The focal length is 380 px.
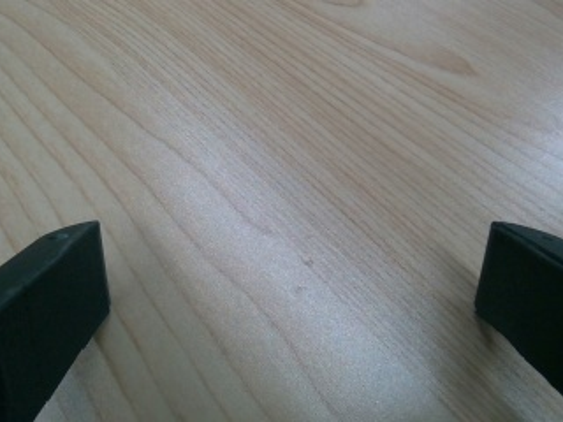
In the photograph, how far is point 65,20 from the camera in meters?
0.14

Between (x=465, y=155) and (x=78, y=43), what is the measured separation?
0.14 m

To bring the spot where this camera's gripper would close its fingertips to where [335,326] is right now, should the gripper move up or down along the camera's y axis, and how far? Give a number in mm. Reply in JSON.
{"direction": "down", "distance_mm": 22}

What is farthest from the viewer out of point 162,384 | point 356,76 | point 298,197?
point 356,76

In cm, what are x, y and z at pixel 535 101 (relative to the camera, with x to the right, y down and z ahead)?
(8.4, -3.7, 13.1)

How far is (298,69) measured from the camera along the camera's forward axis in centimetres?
13.3

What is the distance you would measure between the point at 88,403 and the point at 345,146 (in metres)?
0.10

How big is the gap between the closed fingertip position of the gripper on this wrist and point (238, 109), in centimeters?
4.4

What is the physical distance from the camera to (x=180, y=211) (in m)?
0.11

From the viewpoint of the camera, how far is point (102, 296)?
86 mm

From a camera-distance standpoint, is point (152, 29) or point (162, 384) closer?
point (162, 384)

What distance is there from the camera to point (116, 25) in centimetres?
14.0

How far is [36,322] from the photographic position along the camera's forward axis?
0.06m

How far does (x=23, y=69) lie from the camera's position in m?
0.13

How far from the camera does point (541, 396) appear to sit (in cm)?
8.9

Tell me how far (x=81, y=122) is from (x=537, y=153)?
0.468ft

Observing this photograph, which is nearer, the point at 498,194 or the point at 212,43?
the point at 498,194

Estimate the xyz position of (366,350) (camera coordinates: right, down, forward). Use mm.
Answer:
(20, 33, 92)

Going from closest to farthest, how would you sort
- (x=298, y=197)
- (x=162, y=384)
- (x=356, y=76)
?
1. (x=162, y=384)
2. (x=298, y=197)
3. (x=356, y=76)

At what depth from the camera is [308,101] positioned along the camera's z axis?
126mm

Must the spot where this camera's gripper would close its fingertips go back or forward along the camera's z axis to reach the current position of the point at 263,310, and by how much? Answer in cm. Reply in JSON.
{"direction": "back", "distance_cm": 1.8}

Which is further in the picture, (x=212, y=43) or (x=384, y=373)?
(x=212, y=43)

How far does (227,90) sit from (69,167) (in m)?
0.06

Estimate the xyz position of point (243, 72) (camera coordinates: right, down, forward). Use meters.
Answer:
(-0.013, -0.048, 0.131)

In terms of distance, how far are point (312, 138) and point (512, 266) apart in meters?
0.07

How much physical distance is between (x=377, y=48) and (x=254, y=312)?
104 mm

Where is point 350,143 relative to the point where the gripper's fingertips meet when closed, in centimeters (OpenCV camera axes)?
(1.9, -2.7, 0.7)
